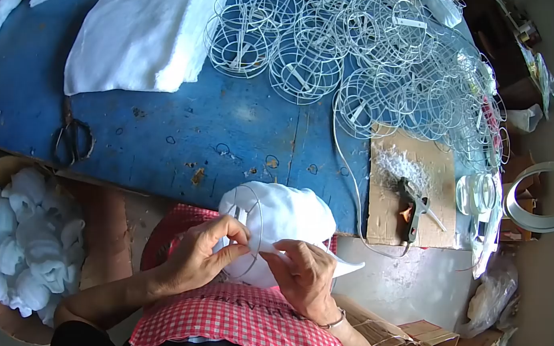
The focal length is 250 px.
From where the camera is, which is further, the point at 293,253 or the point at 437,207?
the point at 437,207

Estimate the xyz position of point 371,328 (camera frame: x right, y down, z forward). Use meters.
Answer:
(0.313, 0.490, 0.632)

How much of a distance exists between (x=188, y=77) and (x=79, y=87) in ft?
0.731

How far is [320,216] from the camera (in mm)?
353

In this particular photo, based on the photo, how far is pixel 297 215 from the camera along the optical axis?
30.6cm

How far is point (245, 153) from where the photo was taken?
17.40 inches

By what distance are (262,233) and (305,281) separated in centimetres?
7.3

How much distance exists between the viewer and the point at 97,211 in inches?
25.67

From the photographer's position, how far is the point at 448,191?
0.544 metres

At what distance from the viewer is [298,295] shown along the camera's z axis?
25.2 centimetres

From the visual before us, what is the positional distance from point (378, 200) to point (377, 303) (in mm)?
1007

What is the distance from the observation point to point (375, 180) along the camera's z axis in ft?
1.612

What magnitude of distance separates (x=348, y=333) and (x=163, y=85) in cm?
50.7

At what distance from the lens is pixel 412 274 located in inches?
47.81

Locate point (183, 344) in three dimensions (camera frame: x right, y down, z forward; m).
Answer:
(-0.081, 0.157, 0.173)

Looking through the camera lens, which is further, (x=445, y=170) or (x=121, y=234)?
(x=121, y=234)

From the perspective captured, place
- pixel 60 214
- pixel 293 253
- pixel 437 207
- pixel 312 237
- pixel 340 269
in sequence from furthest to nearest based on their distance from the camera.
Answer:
pixel 60 214 > pixel 437 207 > pixel 340 269 > pixel 312 237 > pixel 293 253

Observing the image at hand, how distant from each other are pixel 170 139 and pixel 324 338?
1.299 feet

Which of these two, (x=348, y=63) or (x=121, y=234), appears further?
(x=121, y=234)

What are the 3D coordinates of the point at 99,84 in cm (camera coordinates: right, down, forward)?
(-31.8, -16.5, 34.0)

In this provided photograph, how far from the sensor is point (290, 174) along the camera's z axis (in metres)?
0.454

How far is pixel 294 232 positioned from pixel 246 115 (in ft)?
0.839

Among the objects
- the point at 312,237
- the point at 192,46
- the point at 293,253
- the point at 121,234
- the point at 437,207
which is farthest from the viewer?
the point at 121,234
